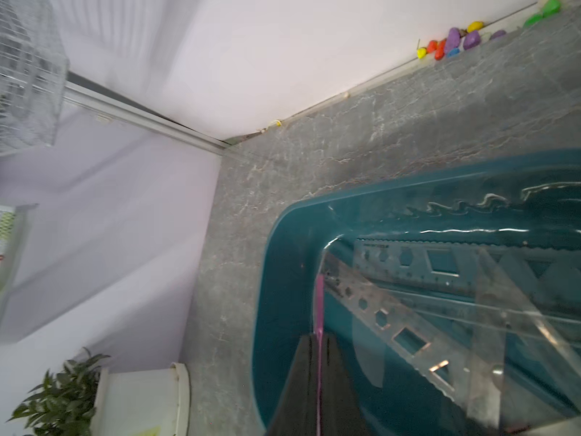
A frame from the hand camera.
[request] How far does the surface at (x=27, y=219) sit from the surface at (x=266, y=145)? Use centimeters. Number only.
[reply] 45.8
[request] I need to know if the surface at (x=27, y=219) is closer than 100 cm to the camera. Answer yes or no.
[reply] Yes.
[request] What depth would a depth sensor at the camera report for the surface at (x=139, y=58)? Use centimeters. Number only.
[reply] 37.3
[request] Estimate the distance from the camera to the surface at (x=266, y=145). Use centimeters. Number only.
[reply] 43.1
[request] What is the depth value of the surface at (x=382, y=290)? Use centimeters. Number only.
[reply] 19.5
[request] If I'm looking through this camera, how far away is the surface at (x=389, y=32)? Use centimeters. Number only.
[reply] 19.9
